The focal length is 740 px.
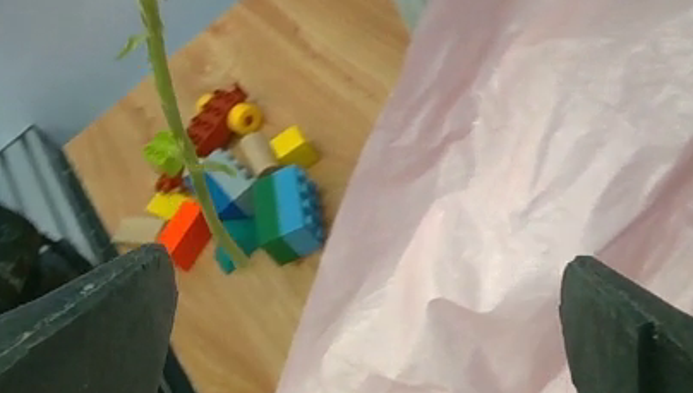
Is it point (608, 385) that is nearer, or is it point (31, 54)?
point (608, 385)

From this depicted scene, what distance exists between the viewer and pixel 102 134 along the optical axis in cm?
78.0

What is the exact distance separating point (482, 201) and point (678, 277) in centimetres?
11.8

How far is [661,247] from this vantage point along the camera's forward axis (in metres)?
0.411

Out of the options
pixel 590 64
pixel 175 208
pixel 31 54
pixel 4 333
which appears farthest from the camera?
pixel 31 54

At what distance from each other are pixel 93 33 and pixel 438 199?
1.762ft

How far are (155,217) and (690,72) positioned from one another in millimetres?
447

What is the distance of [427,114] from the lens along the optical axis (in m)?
0.418

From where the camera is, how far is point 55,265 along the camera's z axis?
57.7 centimetres

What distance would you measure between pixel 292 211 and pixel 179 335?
13.1 cm

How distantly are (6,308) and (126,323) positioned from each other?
455 millimetres

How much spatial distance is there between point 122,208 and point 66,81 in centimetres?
22.2

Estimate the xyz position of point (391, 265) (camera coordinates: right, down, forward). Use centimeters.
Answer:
(2.8, 4.0, 43.6)

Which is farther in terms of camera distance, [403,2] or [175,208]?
[175,208]

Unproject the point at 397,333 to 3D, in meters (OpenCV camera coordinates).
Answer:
(0.030, 0.079, 0.425)

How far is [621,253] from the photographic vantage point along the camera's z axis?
401mm

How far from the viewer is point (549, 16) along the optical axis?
41.3 cm

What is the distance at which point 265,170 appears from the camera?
1.982ft

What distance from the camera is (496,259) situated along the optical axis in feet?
1.342

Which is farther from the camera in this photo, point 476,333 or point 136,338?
point 476,333

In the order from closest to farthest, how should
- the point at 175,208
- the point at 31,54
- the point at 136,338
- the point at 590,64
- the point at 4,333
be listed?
the point at 4,333, the point at 136,338, the point at 590,64, the point at 175,208, the point at 31,54

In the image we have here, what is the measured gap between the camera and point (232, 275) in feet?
1.919

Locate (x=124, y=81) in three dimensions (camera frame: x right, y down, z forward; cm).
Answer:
(-25.4, -13.3, 86.4)
